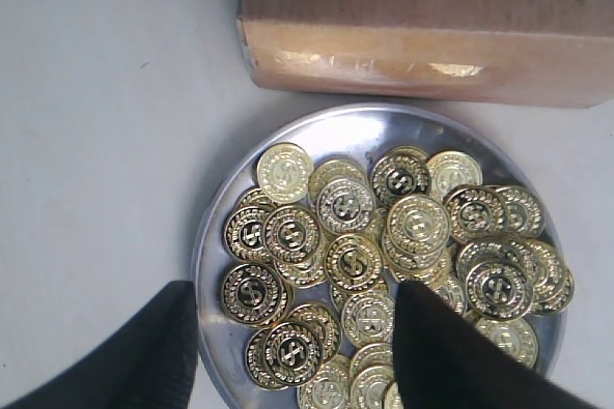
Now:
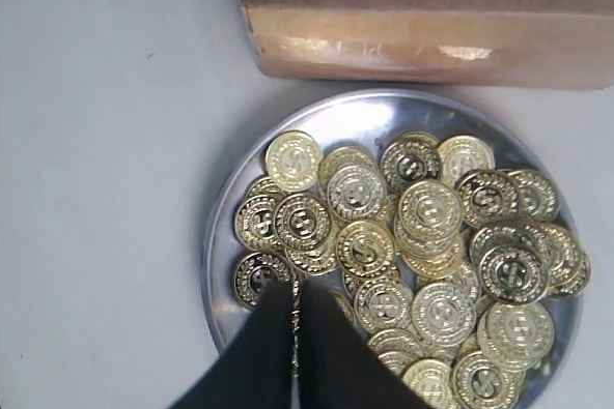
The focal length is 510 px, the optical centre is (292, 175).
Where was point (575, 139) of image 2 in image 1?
[561, 157]
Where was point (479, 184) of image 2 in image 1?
[467, 200]
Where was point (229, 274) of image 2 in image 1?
[217, 286]
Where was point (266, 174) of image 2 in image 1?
[256, 185]
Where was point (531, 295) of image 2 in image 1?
[515, 311]
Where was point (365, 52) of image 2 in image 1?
[358, 67]
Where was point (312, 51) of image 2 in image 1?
[306, 64]
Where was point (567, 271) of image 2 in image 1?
[551, 288]
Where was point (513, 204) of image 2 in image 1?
[500, 220]
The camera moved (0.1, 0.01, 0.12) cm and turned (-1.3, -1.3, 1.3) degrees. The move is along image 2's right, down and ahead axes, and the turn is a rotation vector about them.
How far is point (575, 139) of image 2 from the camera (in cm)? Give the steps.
Same point in image 1: (561, 157)
Lens distortion: small
With the camera's turn undone = (561, 157) rotated by (1.3, 1.3, -1.3) degrees = (576, 139)
Disparity in x = 576 - 575 = 1 px, too small to triangulate
Depth by eye ≈ 29.4 cm
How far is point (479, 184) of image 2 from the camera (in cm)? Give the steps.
Same point in image 1: (467, 200)
Lens distortion: small
With the camera's turn undone = (467, 200) rotated by (1.3, 1.3, -1.3) degrees = (480, 184)
Disparity in x = 480 - 479 = 1 px, too small to triangulate
Depth by eye ≈ 28.3 cm
